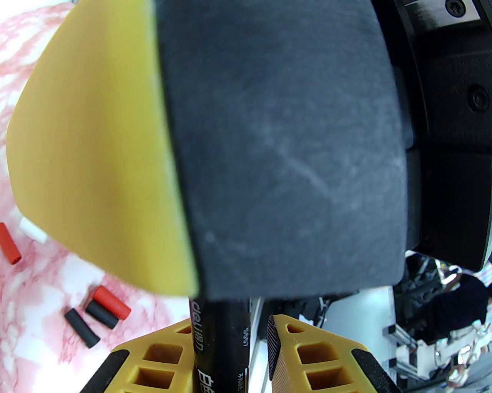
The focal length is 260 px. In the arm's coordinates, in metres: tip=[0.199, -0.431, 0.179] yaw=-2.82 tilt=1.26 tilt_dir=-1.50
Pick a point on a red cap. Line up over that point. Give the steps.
Red cap: pixel (103, 296)
Going straight down, the gripper lands at: (225, 317)
Offset right in the image ≈ -0.020 m
Offset up in the image ≈ 0.038 m
Image right, in the arm's axes = (cos(yaw), sin(yaw)) = (cos(-2.82), sin(-2.82)) = (-0.949, -0.316)
Image up, in the arm's axes = (-sin(yaw), cos(yaw)) = (0.316, -0.949)
Move = offset right * image right + offset up * image up = -0.020 * (-0.949, -0.316) + 0.038 * (0.316, -0.949) = (0.031, -0.030) m
Goal = tip + move = (0.199, -0.431) + (0.031, -0.030) = (0.230, -0.461) m
Distance to move = sqrt(0.031^2 + (-0.030)^2) = 0.043 m
Lined up already (within 0.02 m)? 0.043 >= 0.02, so no
